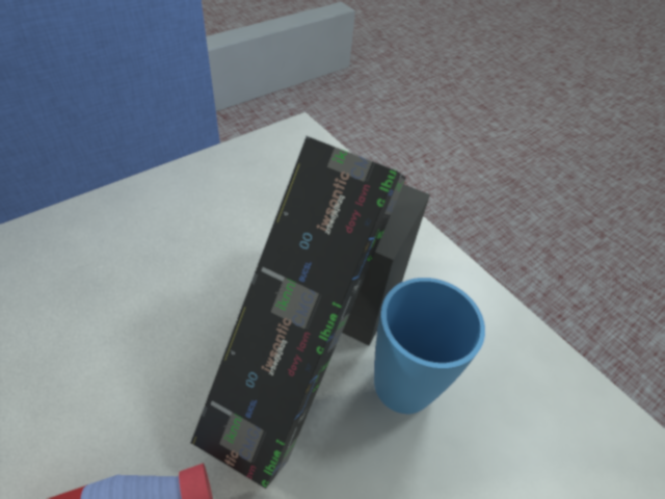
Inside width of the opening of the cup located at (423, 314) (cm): 5
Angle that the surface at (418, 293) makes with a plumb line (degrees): 2
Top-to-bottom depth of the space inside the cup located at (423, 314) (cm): 8
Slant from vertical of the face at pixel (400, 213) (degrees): 90
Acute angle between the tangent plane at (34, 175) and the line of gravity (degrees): 0
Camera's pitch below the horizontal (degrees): 50
